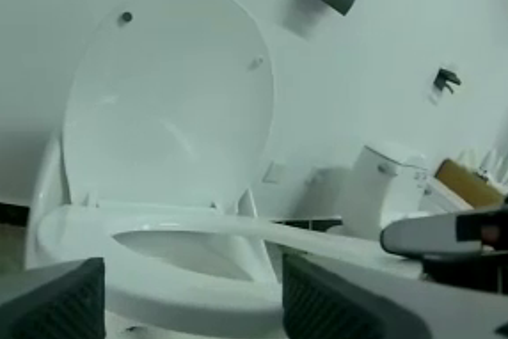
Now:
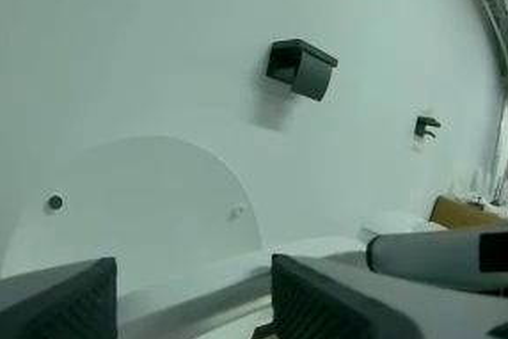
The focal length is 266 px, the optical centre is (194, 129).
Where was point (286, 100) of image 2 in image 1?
[315, 11]
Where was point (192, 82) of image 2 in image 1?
out of view
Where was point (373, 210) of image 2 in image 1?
[381, 136]
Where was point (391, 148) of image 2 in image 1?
[408, 89]
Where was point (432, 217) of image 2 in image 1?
[436, 174]
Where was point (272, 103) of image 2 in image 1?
[301, 11]
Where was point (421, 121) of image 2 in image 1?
[443, 74]
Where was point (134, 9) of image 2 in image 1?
out of view
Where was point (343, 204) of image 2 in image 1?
[352, 126]
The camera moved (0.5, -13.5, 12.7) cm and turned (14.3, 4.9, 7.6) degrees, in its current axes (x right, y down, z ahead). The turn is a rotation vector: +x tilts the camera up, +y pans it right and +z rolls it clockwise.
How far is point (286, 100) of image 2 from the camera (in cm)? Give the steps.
In image 1: (315, 11)
Lens distortion: too large to triangulate
Estimated depth ≈ 78.0 cm
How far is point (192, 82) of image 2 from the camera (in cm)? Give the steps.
In image 1: out of view, so can't triangulate
Estimated depth ≈ 64.4 cm
